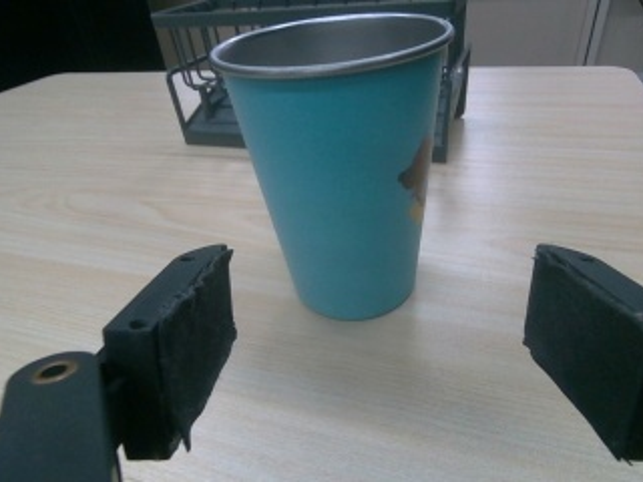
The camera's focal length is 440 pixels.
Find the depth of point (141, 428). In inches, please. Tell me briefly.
In this image, the depth of point (141, 428) is roughly 2.7 in.
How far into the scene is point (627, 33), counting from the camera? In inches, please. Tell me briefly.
Point (627, 33) has a depth from the camera of 52.4 in.
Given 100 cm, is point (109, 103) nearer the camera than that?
Yes.
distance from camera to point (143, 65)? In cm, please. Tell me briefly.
Point (143, 65) has a depth from the camera of 141.7 cm.
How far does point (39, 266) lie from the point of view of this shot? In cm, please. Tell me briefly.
The distance from the camera to point (39, 266) is 26.3 cm.
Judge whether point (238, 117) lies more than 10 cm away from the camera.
Yes.
